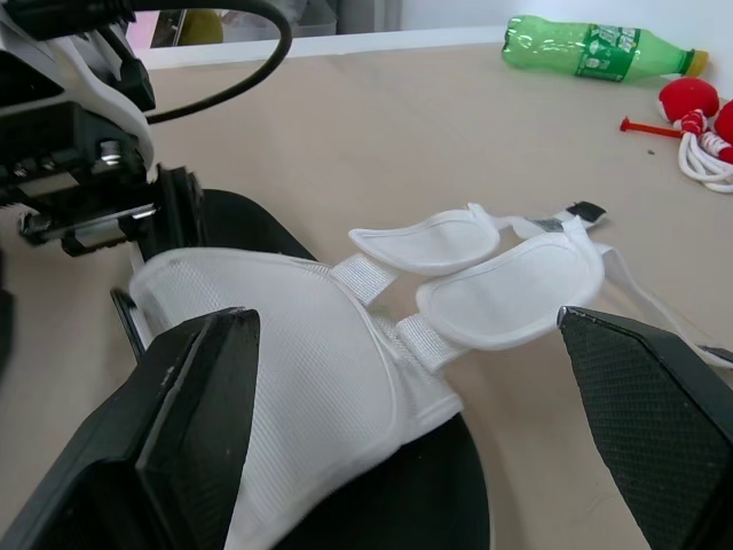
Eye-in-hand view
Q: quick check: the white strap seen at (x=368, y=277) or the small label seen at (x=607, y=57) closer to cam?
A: The white strap.
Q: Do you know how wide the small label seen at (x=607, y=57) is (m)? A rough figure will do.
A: About 0.06 m.
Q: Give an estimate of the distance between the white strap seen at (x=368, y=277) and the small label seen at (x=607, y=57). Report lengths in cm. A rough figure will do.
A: About 51 cm.
